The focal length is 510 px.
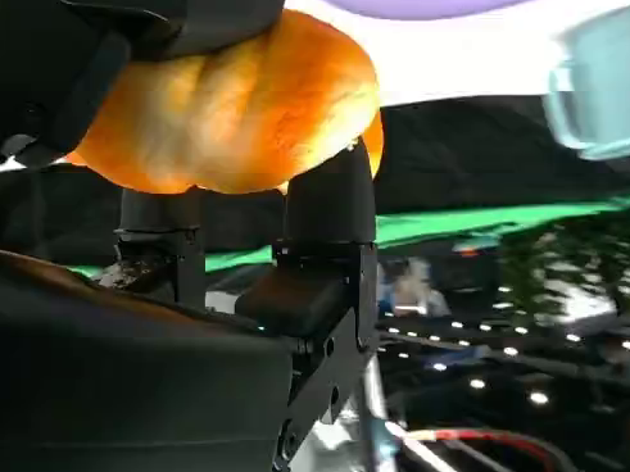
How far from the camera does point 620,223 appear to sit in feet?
12.886

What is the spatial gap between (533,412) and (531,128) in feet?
15.664

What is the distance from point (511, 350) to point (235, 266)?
16.433 ft

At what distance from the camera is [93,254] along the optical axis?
68.8 centimetres

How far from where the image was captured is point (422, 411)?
215.99 inches

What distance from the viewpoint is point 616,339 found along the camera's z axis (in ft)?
14.765

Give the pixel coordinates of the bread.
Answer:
[227,112]

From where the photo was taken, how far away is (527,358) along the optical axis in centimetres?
506.2

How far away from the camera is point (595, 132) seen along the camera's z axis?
36.8cm

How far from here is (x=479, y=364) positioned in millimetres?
5359

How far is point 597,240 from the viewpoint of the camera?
3.968 metres

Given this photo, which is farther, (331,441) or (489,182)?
(331,441)

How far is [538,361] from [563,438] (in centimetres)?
71.0

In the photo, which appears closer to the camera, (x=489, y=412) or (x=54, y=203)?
(x=54, y=203)

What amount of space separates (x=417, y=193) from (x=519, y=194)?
19.1 cm

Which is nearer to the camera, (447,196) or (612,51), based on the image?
(612,51)

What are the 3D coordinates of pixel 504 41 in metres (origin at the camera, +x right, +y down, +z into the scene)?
(0.146, -0.150, 0.384)

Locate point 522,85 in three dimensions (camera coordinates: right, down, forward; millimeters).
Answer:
(204, -149, 495)
